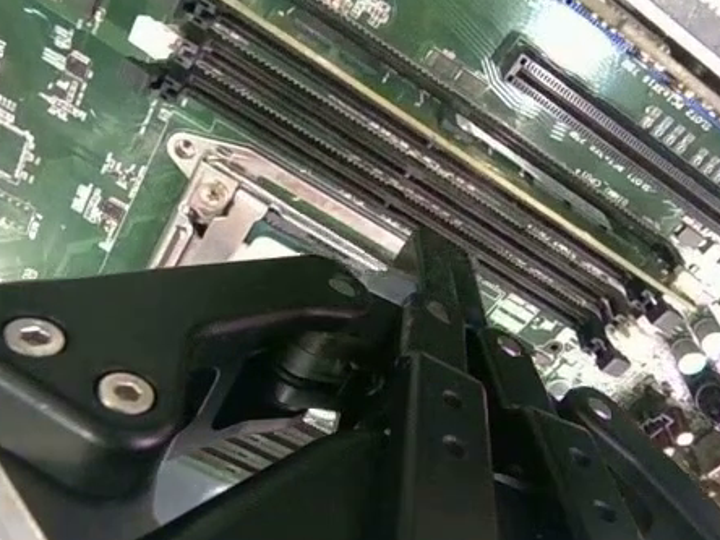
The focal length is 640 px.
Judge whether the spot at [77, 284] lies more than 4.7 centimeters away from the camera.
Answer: Yes.
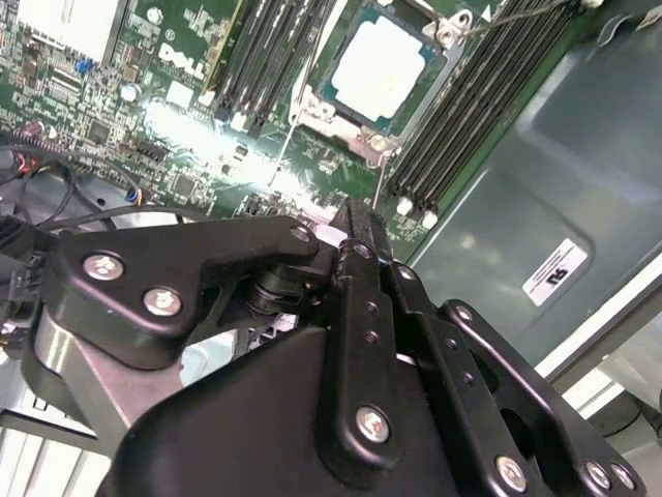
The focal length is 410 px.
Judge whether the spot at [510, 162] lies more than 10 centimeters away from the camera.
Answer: Yes.
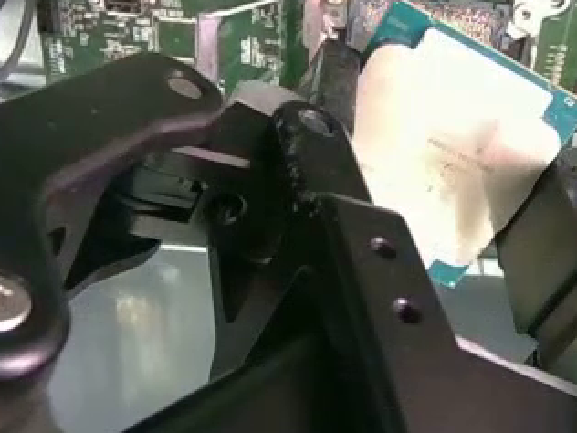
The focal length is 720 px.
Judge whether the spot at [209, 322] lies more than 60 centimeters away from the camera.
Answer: No.
